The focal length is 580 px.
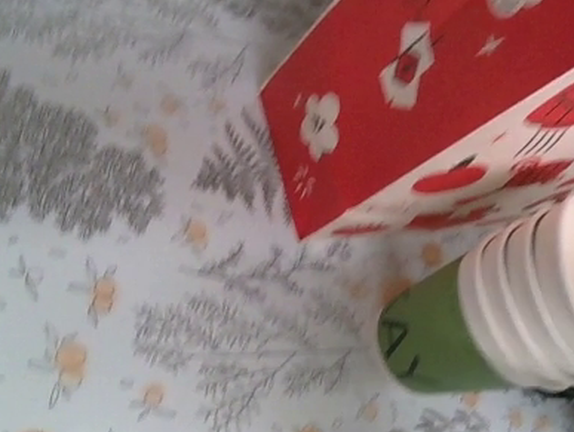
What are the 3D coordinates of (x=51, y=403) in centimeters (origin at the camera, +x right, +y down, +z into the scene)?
(-10.5, 8.4, 26.3)

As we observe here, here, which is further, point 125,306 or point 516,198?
point 516,198

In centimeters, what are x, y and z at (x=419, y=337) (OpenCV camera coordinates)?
(7.4, 6.8, 31.5)

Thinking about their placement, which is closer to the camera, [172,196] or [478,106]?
[478,106]

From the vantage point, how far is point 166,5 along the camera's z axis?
0.39 m

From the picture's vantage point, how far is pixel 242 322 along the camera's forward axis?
12.77 inches

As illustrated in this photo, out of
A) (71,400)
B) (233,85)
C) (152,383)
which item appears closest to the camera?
(71,400)

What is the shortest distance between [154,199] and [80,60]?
0.09m

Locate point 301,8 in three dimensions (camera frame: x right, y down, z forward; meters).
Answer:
(0.012, -0.158, 0.454)

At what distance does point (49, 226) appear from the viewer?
29.5 centimetres

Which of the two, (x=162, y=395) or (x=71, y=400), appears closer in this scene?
(x=71, y=400)

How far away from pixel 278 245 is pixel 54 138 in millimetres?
135

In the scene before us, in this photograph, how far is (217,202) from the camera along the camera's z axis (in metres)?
0.35

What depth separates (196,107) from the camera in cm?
36.7

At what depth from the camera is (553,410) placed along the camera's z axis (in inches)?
16.74

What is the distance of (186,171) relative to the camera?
34.5cm

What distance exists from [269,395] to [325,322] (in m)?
0.06

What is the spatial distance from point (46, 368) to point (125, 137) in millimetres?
132

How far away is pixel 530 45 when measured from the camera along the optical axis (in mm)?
220

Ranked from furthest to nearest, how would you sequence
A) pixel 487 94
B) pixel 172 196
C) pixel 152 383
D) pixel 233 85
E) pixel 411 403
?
pixel 233 85 > pixel 411 403 > pixel 172 196 > pixel 152 383 > pixel 487 94

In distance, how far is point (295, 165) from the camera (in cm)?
36.3

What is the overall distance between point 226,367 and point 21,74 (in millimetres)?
186

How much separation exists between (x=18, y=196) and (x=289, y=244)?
0.494ft
